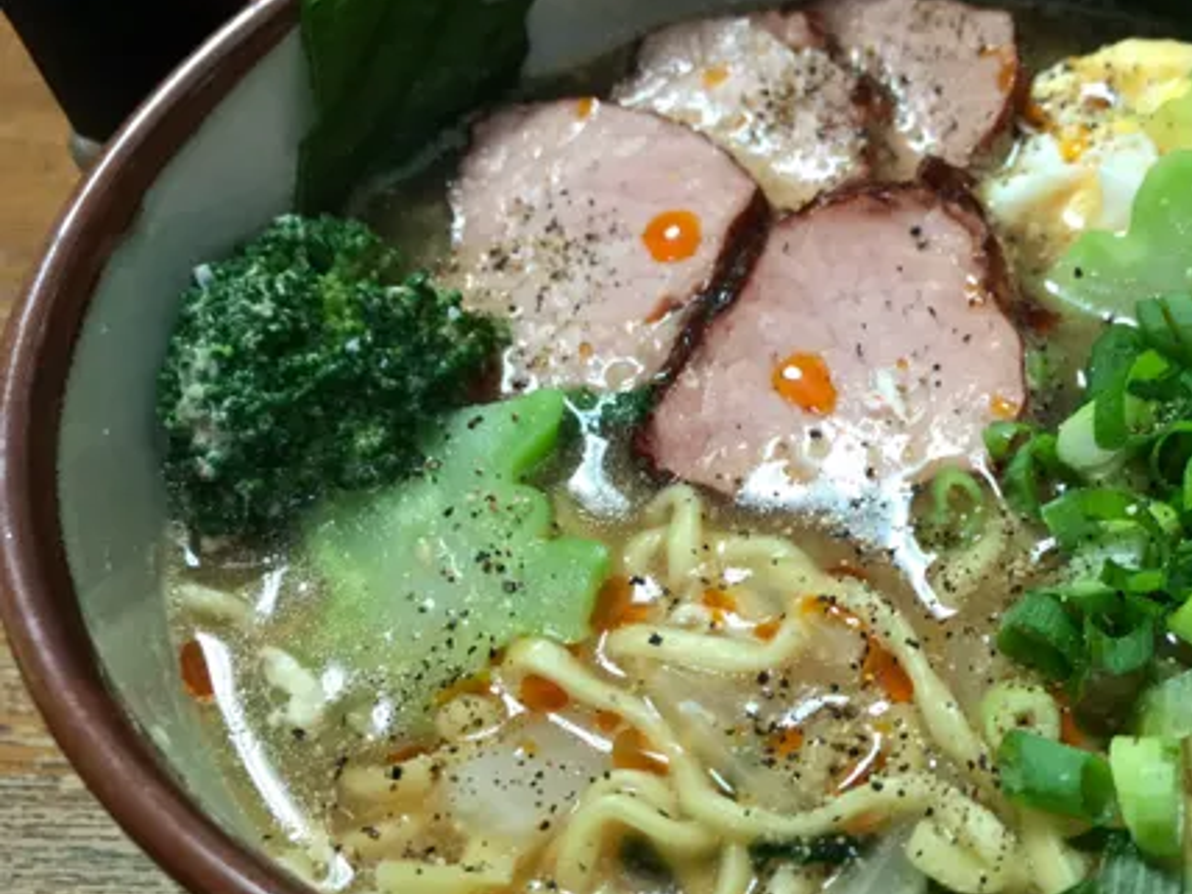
Measure the straight-line distance from the green vegetable slice at (449, 558) to the sliced chashu pork at (848, 357). In millimeters, please. Answer: 57 mm
How broad is the broccoli floret at (307, 374) (millimeters)? Answer: 39 mm
What would you say the width of the sliced chashu pork at (848, 357) is (millimeters)? Answer: 48 mm
For a two-finger grasp, how wide is the green vegetable slice at (449, 558) (millimeters)? Answer: 27 mm
